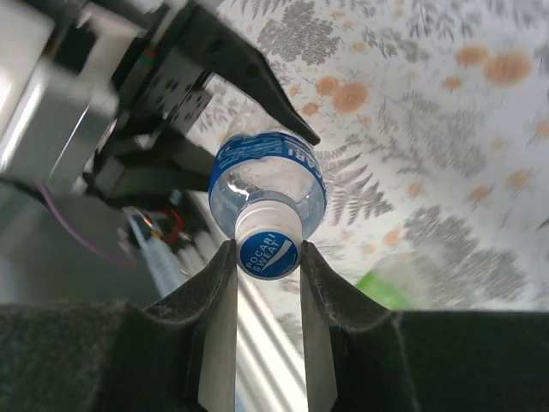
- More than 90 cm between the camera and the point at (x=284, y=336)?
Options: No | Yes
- No
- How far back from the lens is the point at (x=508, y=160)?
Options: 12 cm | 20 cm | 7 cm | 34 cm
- 34 cm
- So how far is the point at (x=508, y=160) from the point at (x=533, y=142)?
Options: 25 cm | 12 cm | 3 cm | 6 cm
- 3 cm
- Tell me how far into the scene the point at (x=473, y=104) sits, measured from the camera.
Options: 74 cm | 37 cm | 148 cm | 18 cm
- 37 cm
